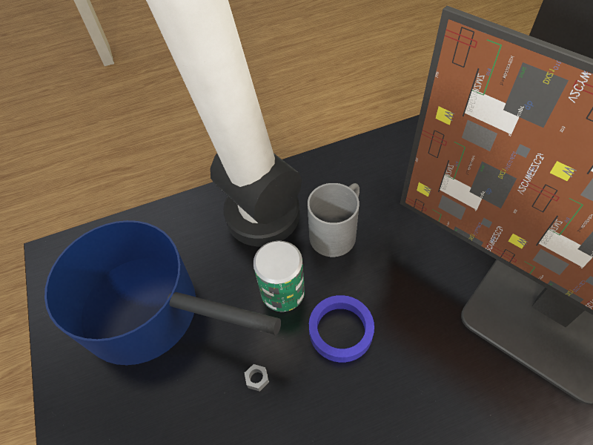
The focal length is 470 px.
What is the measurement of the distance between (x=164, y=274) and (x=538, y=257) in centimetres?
59.2

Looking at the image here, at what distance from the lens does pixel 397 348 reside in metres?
0.732

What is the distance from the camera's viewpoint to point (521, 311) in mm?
745

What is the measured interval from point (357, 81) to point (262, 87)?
0.486 meters

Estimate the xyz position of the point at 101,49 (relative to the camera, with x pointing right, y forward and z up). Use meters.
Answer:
(-1.032, 2.493, 0.918)

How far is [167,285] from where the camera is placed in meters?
0.809

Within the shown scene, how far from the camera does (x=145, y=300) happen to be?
79.6 centimetres

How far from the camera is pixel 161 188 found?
6.788ft

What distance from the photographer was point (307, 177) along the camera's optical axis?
0.933 m

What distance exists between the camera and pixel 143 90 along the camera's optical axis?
244.9 centimetres

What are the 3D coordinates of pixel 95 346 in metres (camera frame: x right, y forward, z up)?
(-0.284, 0.665, -0.176)

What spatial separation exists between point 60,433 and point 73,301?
0.646ft

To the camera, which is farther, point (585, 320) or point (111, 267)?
point (111, 267)

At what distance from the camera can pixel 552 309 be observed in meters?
0.718

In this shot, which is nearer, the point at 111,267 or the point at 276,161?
the point at 276,161

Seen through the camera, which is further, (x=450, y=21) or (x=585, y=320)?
(x=585, y=320)

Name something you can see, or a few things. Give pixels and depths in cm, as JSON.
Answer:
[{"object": "nut", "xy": [251, 372], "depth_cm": 71.1}, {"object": "pot", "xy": [130, 292], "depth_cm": 80.6}, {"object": "can", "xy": [279, 275], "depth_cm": 69.0}]

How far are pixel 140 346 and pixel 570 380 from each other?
629 mm
